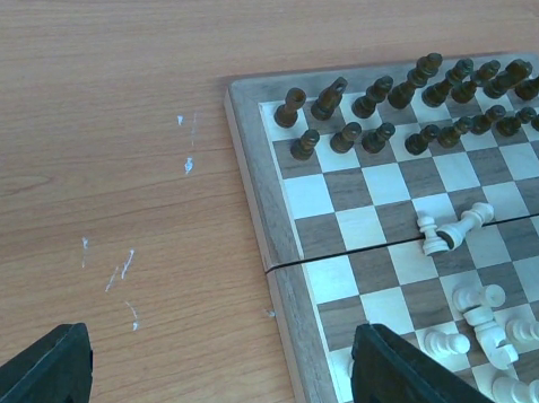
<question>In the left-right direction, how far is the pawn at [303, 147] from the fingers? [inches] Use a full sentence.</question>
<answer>In the left-right direction, the pawn at [303, 147] is displaced from the claw by 2.2in to the right.</answer>
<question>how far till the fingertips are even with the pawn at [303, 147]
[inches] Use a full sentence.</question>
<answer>Along where the gripper points, the separation between its tips and the pawn at [303, 147] is 8.6in.</answer>
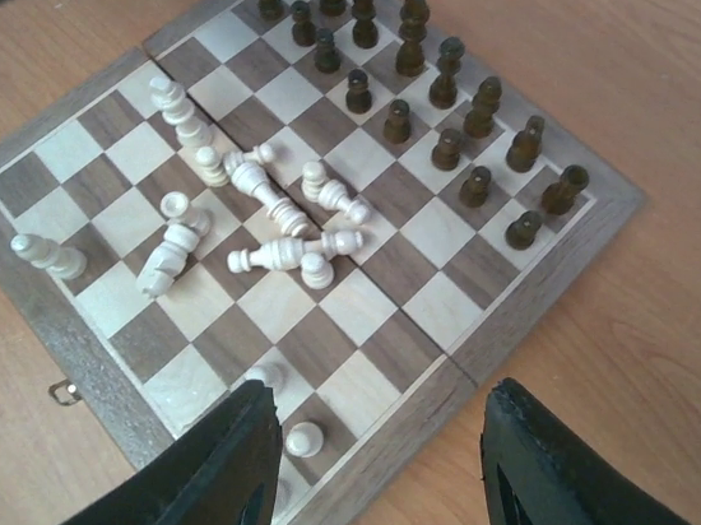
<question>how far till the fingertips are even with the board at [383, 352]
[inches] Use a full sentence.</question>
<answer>Along where the gripper points, the separation between its tips and the board at [383, 352] is 5.0in.</answer>
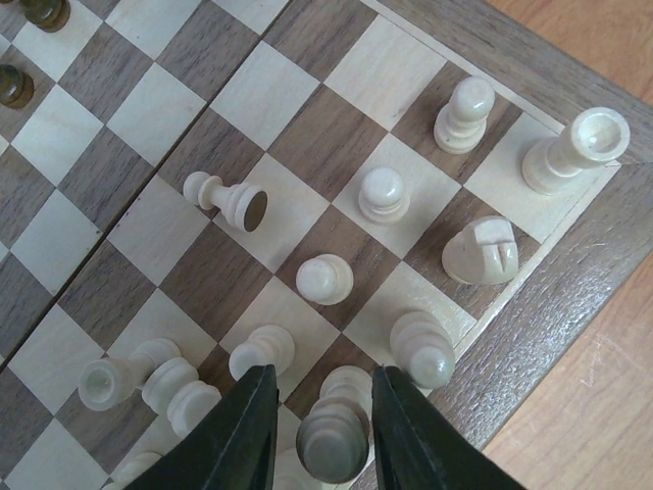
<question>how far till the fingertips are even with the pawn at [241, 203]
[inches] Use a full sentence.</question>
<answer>Along where the gripper points, the separation between its tips and the pawn at [241, 203] is 1.8in.</answer>
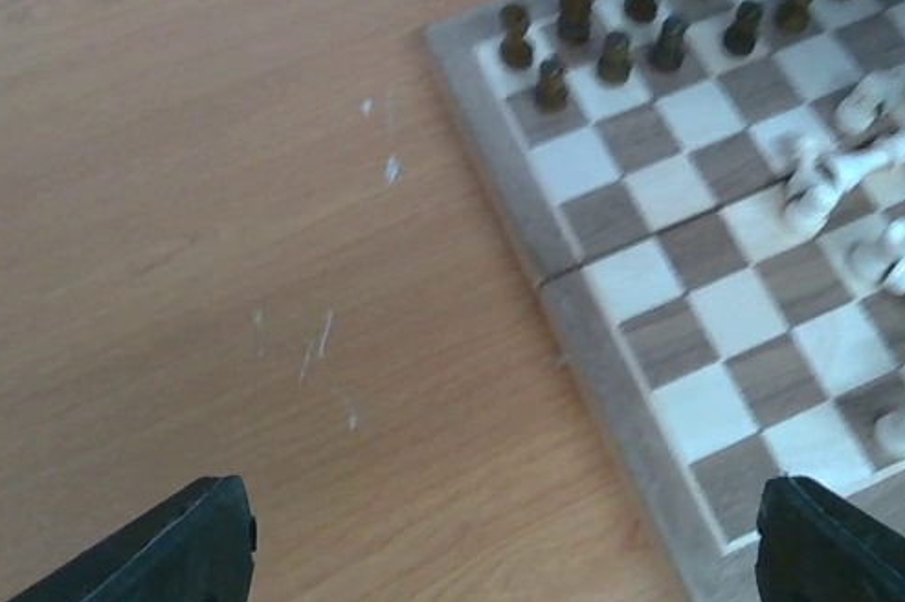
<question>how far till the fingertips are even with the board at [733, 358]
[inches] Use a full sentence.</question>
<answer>Along where the gripper points, the separation between its tips and the board at [733, 358] is 6.6in.</answer>
